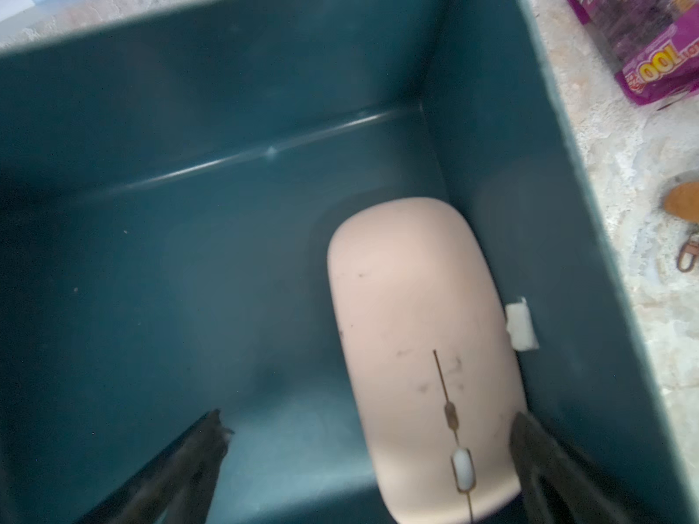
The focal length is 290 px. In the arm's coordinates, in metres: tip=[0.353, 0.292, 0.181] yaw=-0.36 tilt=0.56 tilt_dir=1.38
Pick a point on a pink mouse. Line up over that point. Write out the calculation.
Pink mouse: pixel (422, 354)
Spot straight below the gripper: (377, 422)
Error right in the picture ≈ 0.016 m
Error up in the picture ≈ 0.021 m
Picture right, in the arm's axes = (cos(yaw), sin(yaw)) = (cos(-0.36), sin(-0.36)) = (0.936, -0.352)
Picture up, in the arm's axes = (-sin(yaw), cos(yaw)) = (0.352, 0.936)
Move = error right × picture right + error up × picture up = 0.016 × (0.936, -0.352) + 0.021 × (0.352, 0.936) = (0.022, 0.014) m
Target = tip + move = (0.353, 0.292) + (0.022, 0.014) = (0.375, 0.306) m
Distance to move = √(0.022² + 0.014²) = 0.026 m
Lined up already (within 0.02 m)? 0.026 ≥ 0.02, so no
